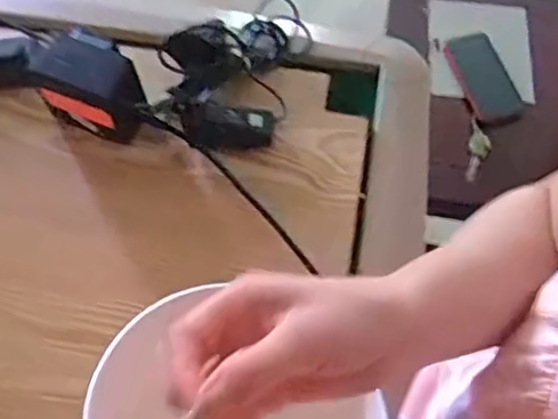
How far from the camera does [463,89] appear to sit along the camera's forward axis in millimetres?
1015

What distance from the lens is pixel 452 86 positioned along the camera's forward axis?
40.04 inches

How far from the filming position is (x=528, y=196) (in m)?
0.429

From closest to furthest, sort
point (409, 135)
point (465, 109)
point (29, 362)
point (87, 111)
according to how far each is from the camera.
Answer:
point (29, 362) → point (87, 111) → point (409, 135) → point (465, 109)

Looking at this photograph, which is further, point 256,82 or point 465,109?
point 465,109

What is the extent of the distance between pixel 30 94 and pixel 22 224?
124 mm

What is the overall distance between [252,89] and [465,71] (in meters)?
0.551

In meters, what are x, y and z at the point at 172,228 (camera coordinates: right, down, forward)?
(-0.090, 0.017, 0.555)

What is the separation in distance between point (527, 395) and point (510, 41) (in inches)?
33.09

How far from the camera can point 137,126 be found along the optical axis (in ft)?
1.831

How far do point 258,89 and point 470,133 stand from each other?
497 millimetres

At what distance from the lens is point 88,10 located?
0.661 metres

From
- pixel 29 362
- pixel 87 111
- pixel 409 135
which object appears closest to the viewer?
pixel 29 362

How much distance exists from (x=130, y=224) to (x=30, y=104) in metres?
0.150

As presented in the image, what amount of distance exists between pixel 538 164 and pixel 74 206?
2.315 feet

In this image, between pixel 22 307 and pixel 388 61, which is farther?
pixel 388 61

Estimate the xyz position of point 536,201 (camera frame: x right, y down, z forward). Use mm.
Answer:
(169, -5, 422)

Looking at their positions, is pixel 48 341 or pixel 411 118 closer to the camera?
pixel 48 341

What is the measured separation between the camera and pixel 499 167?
97.0cm

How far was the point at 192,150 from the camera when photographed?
568 millimetres

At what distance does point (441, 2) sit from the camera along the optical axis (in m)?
1.067

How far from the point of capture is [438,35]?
1.049 metres

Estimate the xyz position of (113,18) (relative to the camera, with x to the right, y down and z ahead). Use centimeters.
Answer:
(-16.2, -18.6, 65.5)
